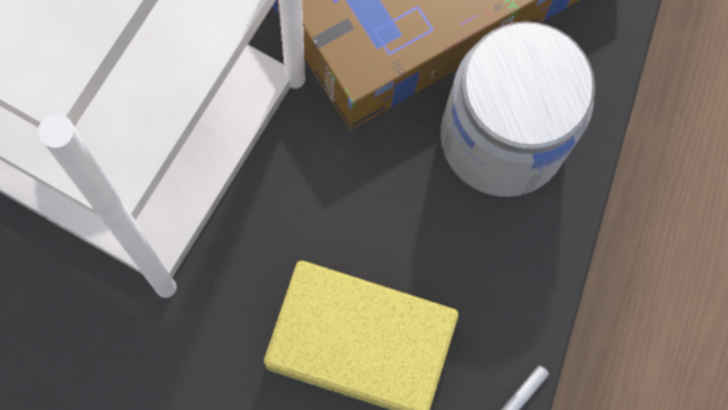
Query: I'd like to know the distance between the jar at (517, 109) and the sponge at (360, 340). A rough figure will do.
Result: 6 inches.
Query: Need the farther of the point at (435, 393) and the point at (642, 90) from the camera.
Result: The point at (642, 90).
Query: Compute the depth of the sponge at (360, 340) in camera coordinates. A rough figure will do.
Result: 28 inches.
Query: What's the camera's distance to the jar at (517, 109)? A rough figure will do.
Result: 27 inches.
